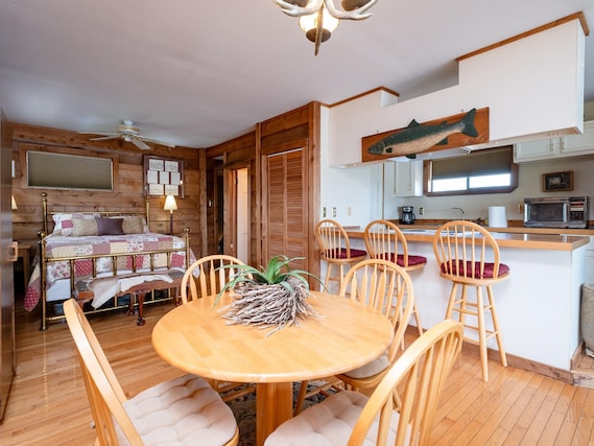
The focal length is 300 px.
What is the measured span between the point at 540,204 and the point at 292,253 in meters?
3.13

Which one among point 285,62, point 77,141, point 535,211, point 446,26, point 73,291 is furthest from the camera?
point 77,141

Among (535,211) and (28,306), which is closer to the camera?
(28,306)

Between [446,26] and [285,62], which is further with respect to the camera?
[285,62]

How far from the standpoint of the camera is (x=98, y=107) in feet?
12.3

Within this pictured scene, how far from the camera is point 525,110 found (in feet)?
7.77

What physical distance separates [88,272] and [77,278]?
114mm

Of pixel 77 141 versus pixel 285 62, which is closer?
pixel 285 62

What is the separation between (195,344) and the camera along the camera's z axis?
1105mm

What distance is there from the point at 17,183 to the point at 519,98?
6286 millimetres

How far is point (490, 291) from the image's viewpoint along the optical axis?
7.77 feet

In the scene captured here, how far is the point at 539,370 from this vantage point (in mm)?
2273

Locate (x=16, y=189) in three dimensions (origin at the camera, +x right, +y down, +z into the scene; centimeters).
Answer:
(-423, -50, 444)

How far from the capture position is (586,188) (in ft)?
12.3

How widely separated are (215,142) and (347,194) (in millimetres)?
3039

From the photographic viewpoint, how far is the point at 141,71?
2.84 meters

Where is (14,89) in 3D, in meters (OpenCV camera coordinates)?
(-3.06, -1.45, 3.19)

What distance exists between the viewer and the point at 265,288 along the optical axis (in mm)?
1357

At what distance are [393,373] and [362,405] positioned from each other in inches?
23.0

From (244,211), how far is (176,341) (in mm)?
4816

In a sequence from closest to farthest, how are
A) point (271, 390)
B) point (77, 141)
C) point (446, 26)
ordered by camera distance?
1. point (271, 390)
2. point (446, 26)
3. point (77, 141)

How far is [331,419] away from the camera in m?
1.08

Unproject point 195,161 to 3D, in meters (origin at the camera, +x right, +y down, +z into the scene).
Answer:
(-2.12, -1.29, 6.27)
